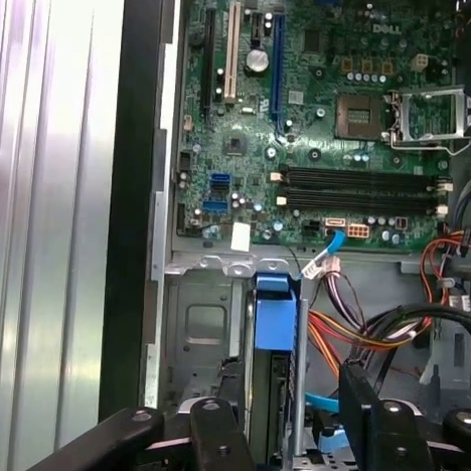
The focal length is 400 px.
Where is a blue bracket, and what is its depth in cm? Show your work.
Position in the image: (277, 304)
Edge pixels: (276, 274), (276, 349)
Size in the image = 349 - 274 = 75 px
True size ≈ 4.1 cm
Distance = focal length * true size / size in the image = 400 * 4.1 / 75 = 21.9 cm
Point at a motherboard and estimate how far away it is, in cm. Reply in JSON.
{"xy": [295, 73], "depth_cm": 36.1}
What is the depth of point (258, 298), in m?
0.215
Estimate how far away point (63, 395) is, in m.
0.360
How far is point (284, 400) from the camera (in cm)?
21.8
